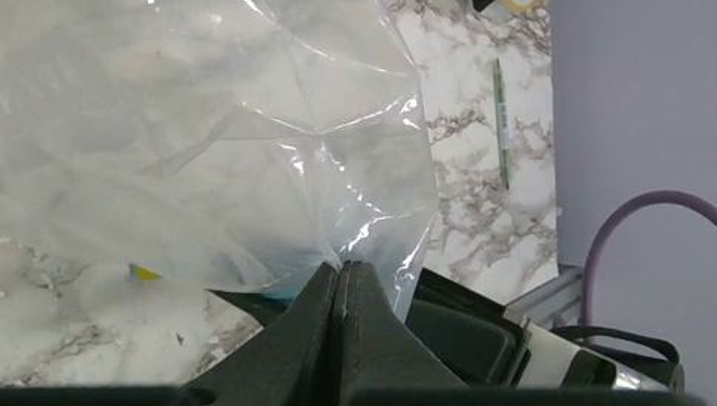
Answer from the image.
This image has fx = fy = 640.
**Question:** Now determine: the surface at x=237, y=357 or the surface at x=618, y=116, which is farther from the camera?
**Answer:** surface at x=618, y=116

**Question:** From the camera, how far is the surface at x=575, y=223? Measure in cm. Just the number.
**Answer:** 80.8

**Question:** Need depth of the surface at x=659, y=76 from the camera. Measure in cm. Just the number.
**Answer:** 70.8

**Question:** Depth estimate for the surface at x=648, y=282, please. Measure in cm. Just the number.
**Answer:** 75.8

**Question:** distance from camera to the surface at x=517, y=134? Measure in cm. Just the number.
**Answer:** 70.0

**Question:** Estimate depth: the surface at x=661, y=39. Measure in cm. Just the number.
**Answer:** 70.0

